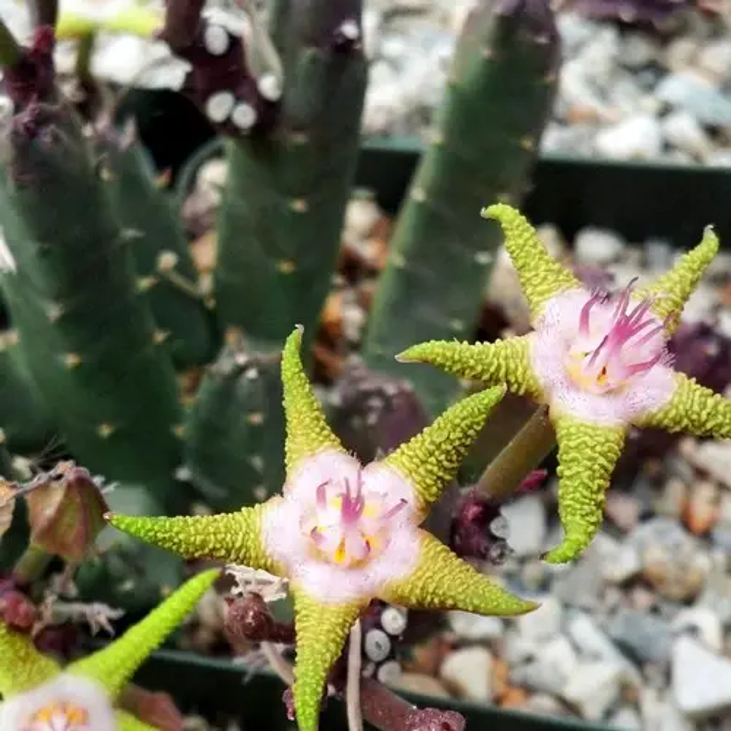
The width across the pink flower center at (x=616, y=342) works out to 0.4 in.
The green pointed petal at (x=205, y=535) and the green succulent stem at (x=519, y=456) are 1.3 in apart.
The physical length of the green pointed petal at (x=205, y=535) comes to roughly 0.5 in.
